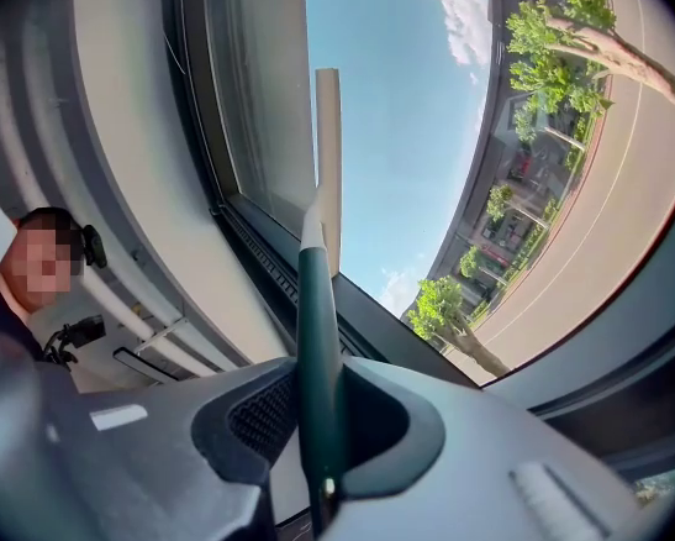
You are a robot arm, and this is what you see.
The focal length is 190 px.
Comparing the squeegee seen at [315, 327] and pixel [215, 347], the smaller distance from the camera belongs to the squeegee seen at [315, 327].
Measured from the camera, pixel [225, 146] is 45 cm away.
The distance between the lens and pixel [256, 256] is 36 cm.
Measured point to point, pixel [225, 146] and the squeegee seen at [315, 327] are 63 cm apart.
